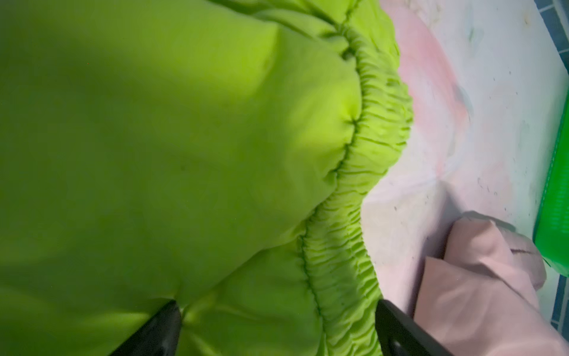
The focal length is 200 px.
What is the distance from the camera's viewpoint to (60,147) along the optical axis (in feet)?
0.247

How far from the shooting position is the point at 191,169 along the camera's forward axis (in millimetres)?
91

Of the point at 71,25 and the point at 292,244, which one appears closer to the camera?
the point at 71,25

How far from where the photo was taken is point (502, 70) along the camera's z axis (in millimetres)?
248

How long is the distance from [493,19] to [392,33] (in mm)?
198

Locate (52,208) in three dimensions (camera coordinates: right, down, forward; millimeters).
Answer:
(-85, 5, 75)

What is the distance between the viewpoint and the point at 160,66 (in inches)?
3.24

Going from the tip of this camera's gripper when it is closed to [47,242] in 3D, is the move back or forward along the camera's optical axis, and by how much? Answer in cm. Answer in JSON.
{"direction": "back", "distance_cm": 2.0}

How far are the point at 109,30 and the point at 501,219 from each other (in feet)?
1.525

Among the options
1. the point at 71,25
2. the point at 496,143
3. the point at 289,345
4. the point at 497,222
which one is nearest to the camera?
the point at 71,25

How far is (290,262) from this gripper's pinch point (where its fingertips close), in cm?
2.9

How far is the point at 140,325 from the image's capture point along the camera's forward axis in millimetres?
90

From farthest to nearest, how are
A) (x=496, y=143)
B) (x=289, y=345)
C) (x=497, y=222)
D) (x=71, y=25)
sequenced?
(x=497, y=222) > (x=496, y=143) > (x=289, y=345) > (x=71, y=25)

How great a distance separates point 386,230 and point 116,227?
18.4cm

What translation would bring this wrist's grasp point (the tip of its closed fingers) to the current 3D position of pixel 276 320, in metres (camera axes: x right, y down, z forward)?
(0.000, 0.014, 0.014)

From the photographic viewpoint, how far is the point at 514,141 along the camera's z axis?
0.289 metres

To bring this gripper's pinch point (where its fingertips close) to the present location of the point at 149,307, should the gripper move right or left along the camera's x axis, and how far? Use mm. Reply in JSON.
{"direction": "left", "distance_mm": 58}

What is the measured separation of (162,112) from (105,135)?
2.3 cm

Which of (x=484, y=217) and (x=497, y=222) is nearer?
(x=484, y=217)

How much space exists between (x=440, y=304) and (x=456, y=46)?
9.02 inches

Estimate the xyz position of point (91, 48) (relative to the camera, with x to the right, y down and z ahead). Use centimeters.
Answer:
(-6.9, -5.0, 7.5)

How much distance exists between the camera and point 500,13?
232 mm

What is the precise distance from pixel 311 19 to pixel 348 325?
0.500 feet

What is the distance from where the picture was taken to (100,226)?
8.1cm

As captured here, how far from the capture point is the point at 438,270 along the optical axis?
0.185 metres

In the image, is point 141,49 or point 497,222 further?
point 497,222

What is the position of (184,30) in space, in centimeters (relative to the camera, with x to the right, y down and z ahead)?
(-3.8, -6.2, 8.3)
